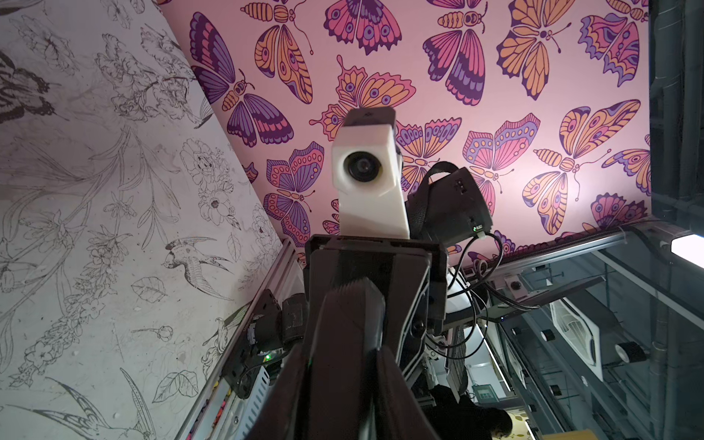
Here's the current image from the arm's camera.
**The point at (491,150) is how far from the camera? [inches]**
around 25.1in

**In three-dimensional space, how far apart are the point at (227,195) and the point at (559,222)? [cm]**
around 84.5cm

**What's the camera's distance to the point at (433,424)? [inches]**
around 14.8in

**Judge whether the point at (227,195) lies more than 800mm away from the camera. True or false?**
false

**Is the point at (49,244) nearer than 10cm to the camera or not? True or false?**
false

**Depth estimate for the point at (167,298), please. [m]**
around 0.355m

